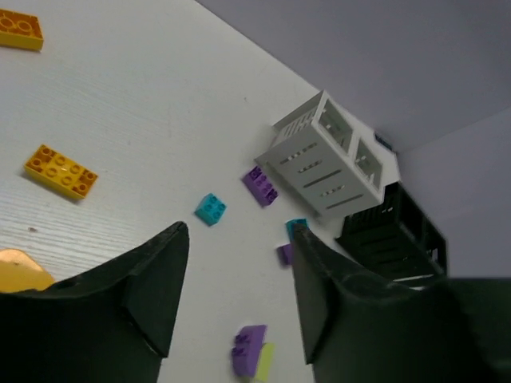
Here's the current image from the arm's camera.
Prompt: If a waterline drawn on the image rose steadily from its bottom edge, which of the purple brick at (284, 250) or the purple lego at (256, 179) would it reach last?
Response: The purple lego.

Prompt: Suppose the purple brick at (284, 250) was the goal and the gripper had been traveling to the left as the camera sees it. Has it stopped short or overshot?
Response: Overshot.

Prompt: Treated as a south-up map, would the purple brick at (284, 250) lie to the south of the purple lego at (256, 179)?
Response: No.

